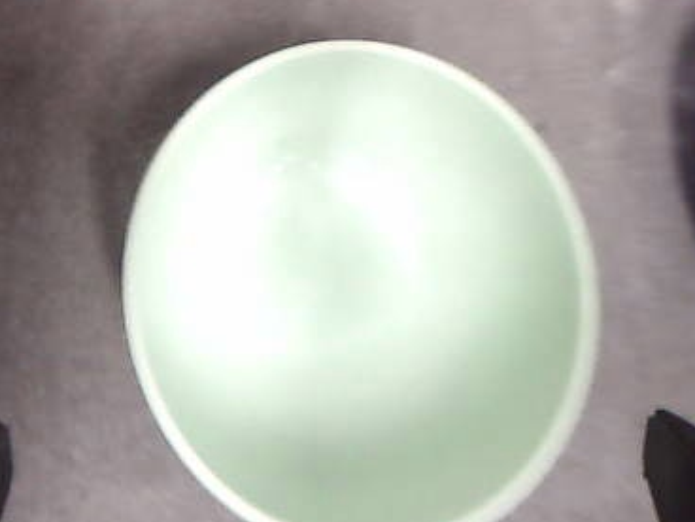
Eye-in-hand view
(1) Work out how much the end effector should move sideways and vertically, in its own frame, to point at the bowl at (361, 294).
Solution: right 0.9 centimeters, down 4.4 centimeters
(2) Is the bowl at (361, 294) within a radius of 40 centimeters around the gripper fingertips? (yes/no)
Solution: yes
